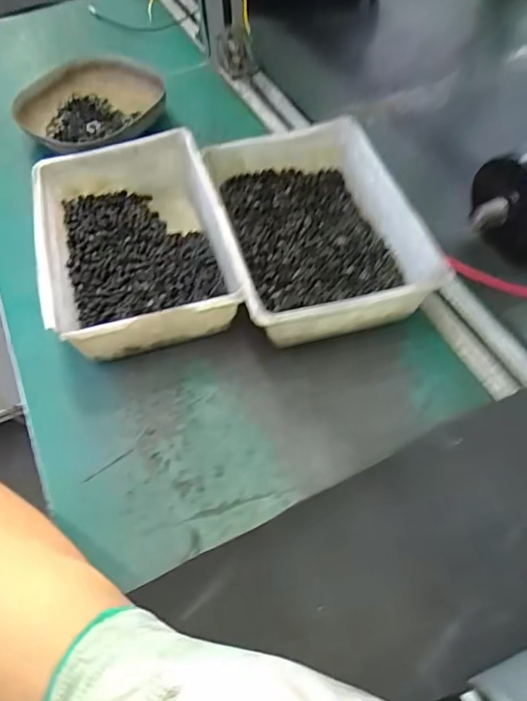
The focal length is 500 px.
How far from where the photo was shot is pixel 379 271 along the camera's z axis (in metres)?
0.389

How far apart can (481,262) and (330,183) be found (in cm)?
15.1

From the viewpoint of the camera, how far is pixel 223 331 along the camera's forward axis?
0.387m

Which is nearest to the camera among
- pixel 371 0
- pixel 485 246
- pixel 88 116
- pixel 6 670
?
pixel 6 670

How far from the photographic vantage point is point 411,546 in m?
0.293

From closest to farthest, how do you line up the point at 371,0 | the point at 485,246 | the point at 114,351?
1. the point at 114,351
2. the point at 485,246
3. the point at 371,0

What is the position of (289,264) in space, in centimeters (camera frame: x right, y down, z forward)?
(2.1, -6.7, 39.3)

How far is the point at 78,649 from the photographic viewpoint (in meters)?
0.192

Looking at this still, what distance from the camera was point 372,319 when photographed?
365 mm

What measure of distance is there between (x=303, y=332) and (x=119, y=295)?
14.5 centimetres

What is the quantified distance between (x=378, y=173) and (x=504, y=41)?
337mm

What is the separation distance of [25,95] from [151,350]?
0.373 m

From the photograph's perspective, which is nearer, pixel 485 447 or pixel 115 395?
pixel 485 447

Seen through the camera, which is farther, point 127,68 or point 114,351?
point 127,68

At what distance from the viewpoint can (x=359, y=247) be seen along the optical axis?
40.8 cm

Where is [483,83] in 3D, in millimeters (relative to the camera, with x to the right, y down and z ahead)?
(246, -299, 563)

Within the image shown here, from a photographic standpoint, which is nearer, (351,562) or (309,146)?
(351,562)

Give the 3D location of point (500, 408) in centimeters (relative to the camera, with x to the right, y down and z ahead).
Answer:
(15.8, 3.9, 33.4)

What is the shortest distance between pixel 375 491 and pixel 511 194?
253 mm

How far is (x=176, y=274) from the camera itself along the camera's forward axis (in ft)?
1.303

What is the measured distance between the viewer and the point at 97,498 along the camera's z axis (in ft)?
1.066

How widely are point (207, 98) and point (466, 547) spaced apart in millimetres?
559

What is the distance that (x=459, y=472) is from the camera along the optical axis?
310mm
